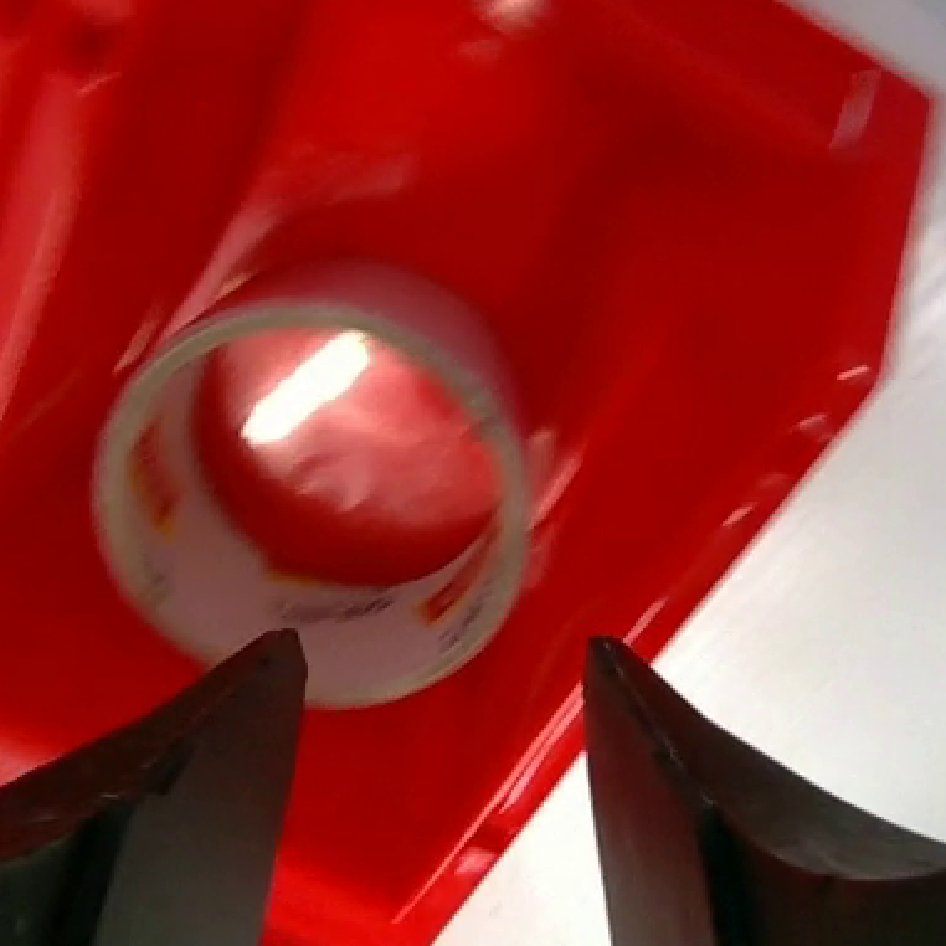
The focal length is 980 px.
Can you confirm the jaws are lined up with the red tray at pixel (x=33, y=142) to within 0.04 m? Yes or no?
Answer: No.
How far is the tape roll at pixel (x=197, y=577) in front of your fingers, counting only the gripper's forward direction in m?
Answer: 0.048 m ahead.
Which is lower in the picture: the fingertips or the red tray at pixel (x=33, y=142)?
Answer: In the picture, the fingertips appear lower than the red tray at pixel (x=33, y=142).
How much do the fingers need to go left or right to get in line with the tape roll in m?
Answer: 0.055 m left, approximately.
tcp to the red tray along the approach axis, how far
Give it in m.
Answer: Around 0.040 m to go.
